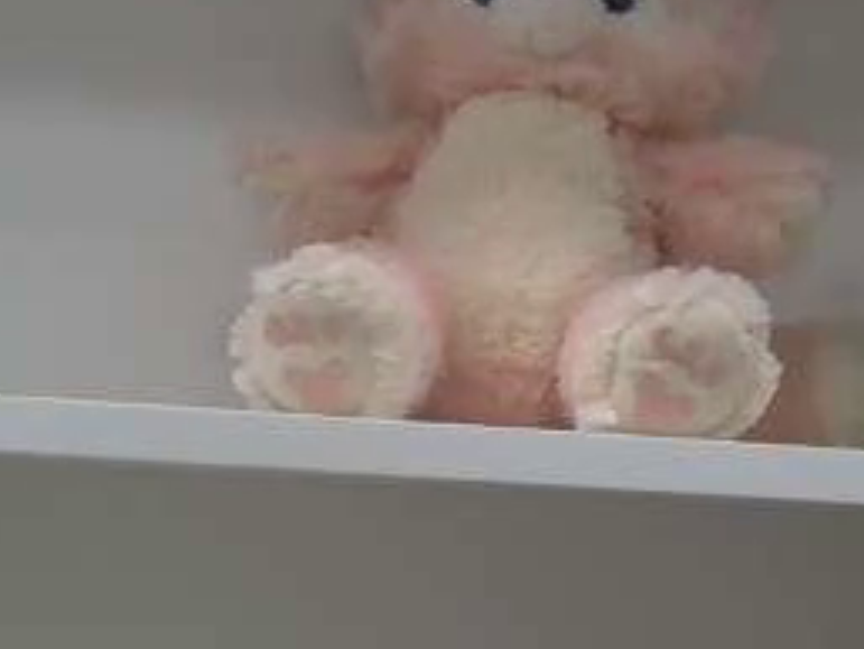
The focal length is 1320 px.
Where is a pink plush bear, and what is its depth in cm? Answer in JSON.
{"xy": [522, 253], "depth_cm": 52.5}
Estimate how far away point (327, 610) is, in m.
0.655
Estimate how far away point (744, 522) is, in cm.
67.7
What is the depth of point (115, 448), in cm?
41.6
